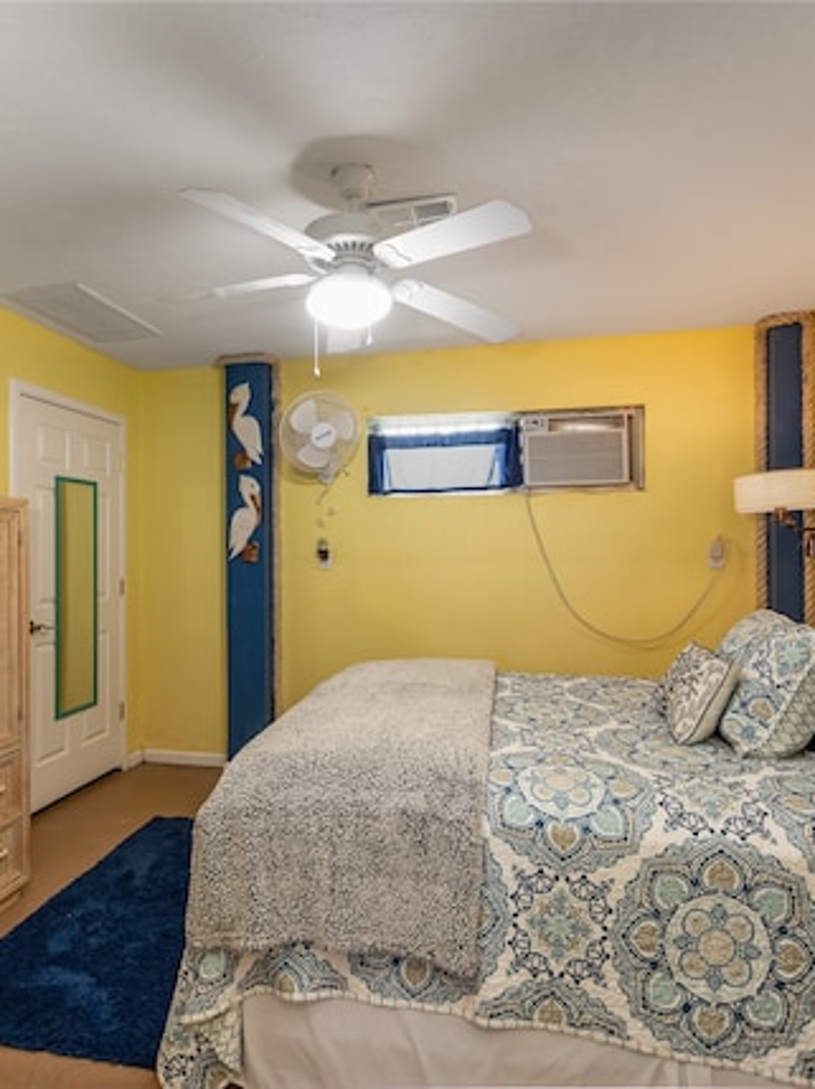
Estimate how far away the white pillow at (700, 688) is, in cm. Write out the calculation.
Edges: (716, 651), (676, 743)
Physical span ≈ 28.1 cm
Span in the image = √((716 − 676)² + (743 − 651)²) = 100 px
Focal length ≈ 680 px
Depth = focal length × physical span ÷ span in the image = 680 × 28.1 ÷ 100 = 191.1 cm
